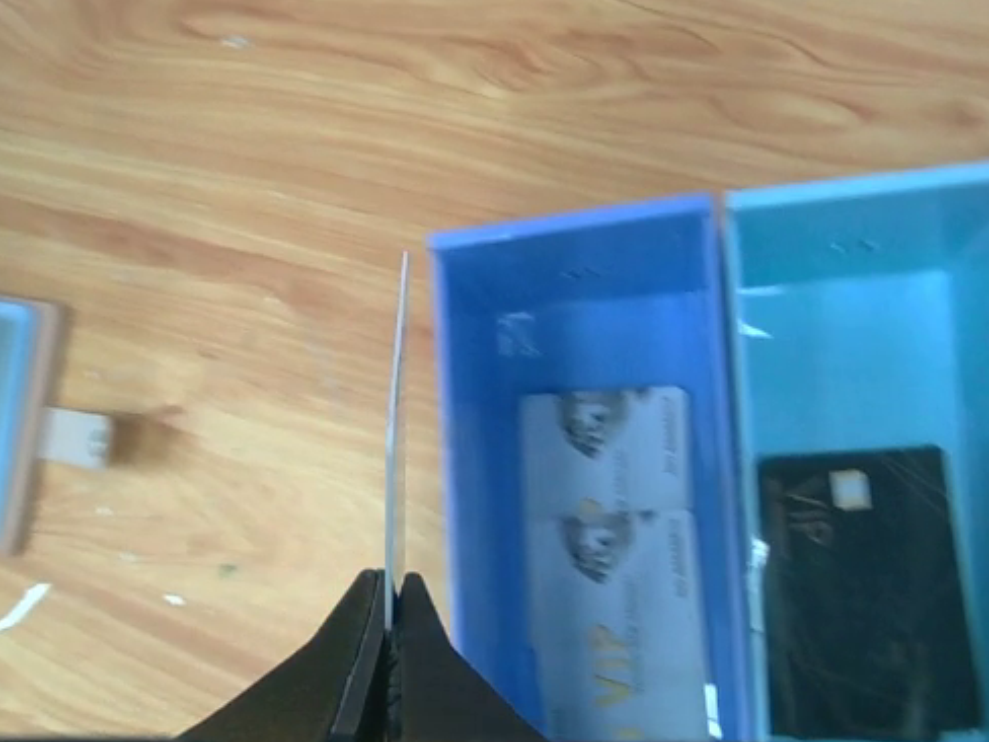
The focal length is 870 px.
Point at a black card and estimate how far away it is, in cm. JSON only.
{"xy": [872, 674], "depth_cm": 26.3}
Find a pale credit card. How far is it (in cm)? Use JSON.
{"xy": [615, 582], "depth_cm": 28.8}
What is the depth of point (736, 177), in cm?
28.7
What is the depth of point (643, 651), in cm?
28.5
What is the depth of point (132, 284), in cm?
34.6
